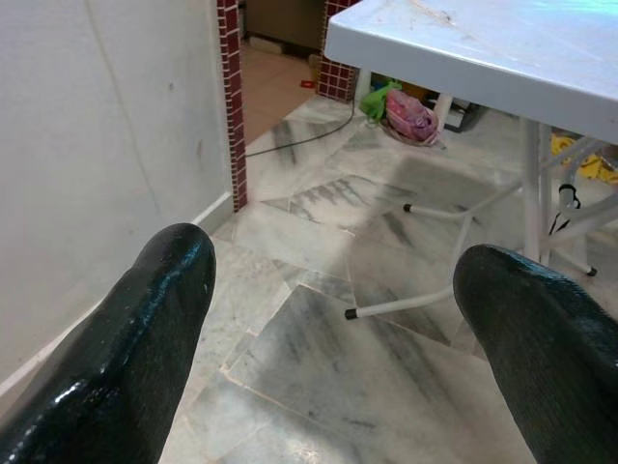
Depth reading at the pink bag at column 409, row 114? A rough figure will do.
~163 cm
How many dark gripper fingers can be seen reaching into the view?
There are two dark gripper fingers in view.
Quick one: depth of the spot at pixel column 87, row 131? A rough figure will do.
~74 cm
Less than 200 cm between the lens and the spot at pixel column 210, row 393? True or false?
True
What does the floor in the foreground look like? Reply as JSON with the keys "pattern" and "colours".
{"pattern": "marble-like tiles with streaks", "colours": ["white", "grey"]}
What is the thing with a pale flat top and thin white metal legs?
A folding table
How much farther off is the spot at pixel column 214, row 105 than the spot at pixel column 192, row 307? A rough figure will do.
~96 cm
